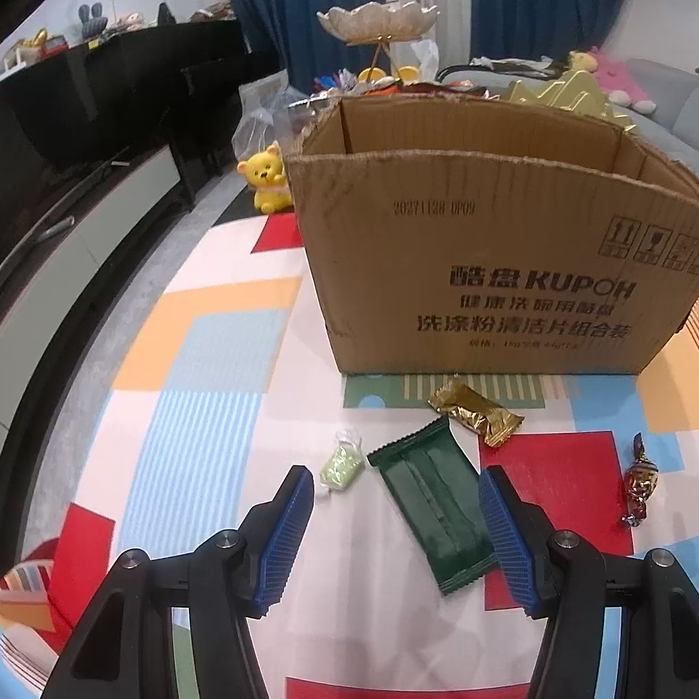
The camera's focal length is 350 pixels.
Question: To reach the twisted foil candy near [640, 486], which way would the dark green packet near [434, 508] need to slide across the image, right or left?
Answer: Right

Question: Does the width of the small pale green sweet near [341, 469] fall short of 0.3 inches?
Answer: No

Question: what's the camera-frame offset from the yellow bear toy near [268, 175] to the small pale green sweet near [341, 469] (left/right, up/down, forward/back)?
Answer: 4.9 inches to the right / 11.8 inches down / 6.1 inches back

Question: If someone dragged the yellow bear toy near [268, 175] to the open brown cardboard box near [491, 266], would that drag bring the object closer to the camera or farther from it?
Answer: Closer

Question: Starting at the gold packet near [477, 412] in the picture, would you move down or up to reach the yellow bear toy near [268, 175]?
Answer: Up

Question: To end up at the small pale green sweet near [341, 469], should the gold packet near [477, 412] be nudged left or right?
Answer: Left

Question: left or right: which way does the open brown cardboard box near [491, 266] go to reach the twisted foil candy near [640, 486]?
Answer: Right

